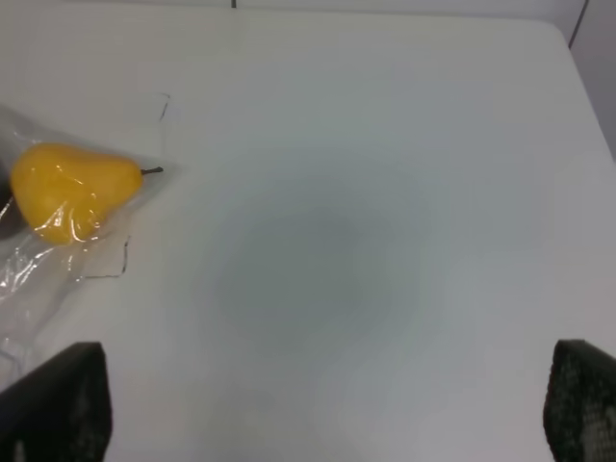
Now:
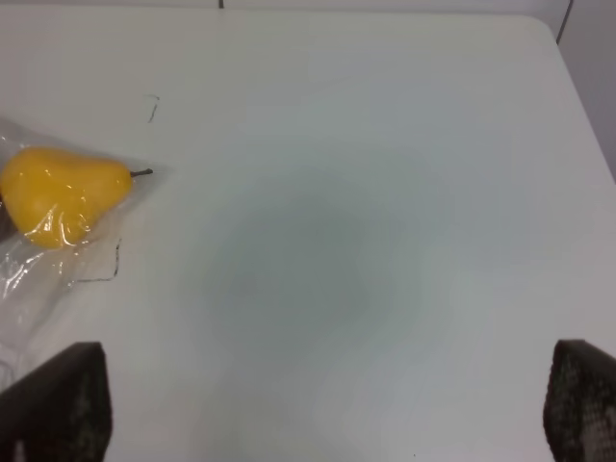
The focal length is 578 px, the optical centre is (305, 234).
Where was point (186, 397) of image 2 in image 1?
[191, 396]
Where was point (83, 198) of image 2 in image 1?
[93, 195]
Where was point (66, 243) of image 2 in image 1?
[76, 238]
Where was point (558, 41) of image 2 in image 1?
[571, 45]
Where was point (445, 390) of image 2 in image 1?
[451, 395]
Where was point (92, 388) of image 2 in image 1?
on the gripper
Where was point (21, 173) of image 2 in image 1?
[33, 168]
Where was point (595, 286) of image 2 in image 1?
[603, 294]
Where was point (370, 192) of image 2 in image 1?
[379, 194]
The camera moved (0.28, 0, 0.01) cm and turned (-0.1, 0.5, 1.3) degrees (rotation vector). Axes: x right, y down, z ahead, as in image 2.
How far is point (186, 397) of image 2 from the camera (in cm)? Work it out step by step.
Match in image 1: (191, 396)
Lens distortion: small
Corrected for the turn = (191, 396) rotated by (0.1, -0.5, -1.3) degrees = (190, 398)
Parallax in x = 190 - 186 = 4 px, too small to triangulate
Estimated depth ≈ 38.9 cm
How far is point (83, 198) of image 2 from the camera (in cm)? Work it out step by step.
Match in image 1: (93, 195)
Lens distortion: small
Corrected for the turn = (93, 195) rotated by (0.1, -0.5, -1.3) degrees = (86, 199)
Parallax in x = 86 - 83 = 3 px, too small to triangulate
Estimated depth ≈ 43.5 cm
